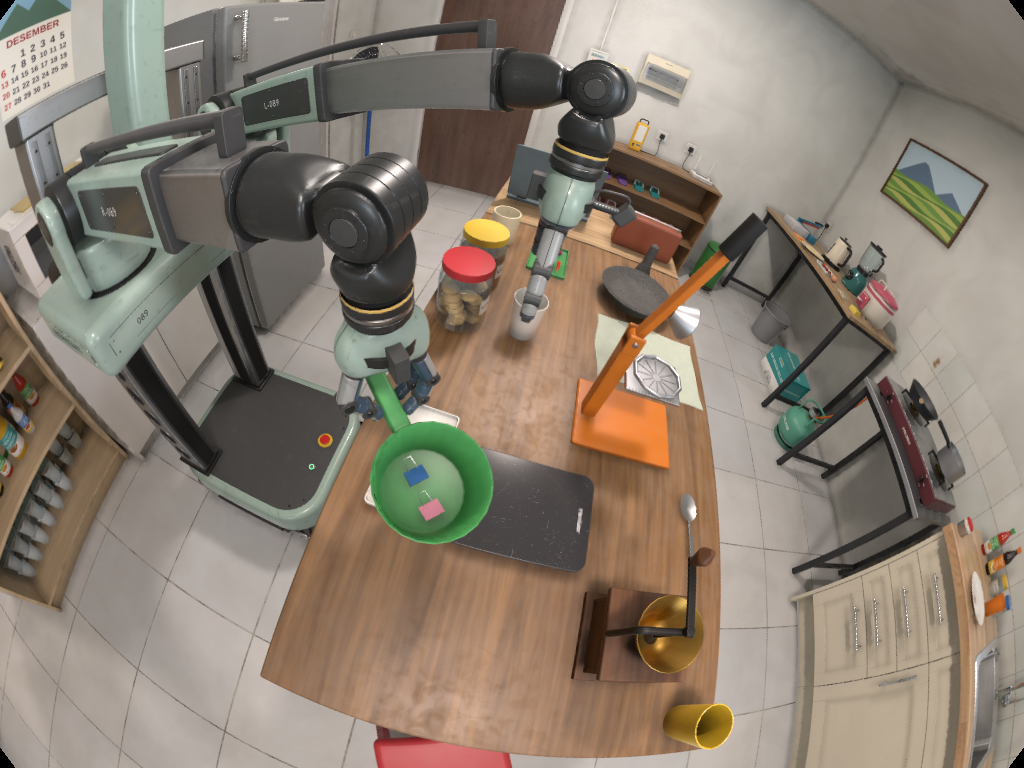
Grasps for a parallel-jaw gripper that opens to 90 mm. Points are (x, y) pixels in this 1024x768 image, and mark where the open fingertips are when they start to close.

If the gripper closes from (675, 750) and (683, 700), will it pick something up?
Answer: No

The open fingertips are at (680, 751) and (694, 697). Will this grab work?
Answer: Yes

